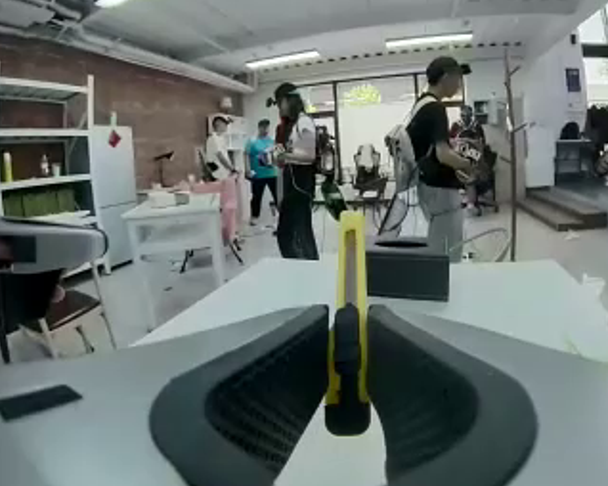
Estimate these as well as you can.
What's the depth of the spot at <423, 176> in this frame?
A. 1.40 m B. 2.18 m
=> A.
Check if the spot at <119, 278> is closer to camera than the spot at <253, 240>.
A. Yes B. No
=> A.
Need the closer of the spot at <268, 249> and the spot at <536, 251> to the camera.
A. the spot at <536, 251> B. the spot at <268, 249>
=> A.
Depth reading at the spot at <499, 266>?
A. 0.38 m B. 0.59 m C. 0.24 m
=> B.
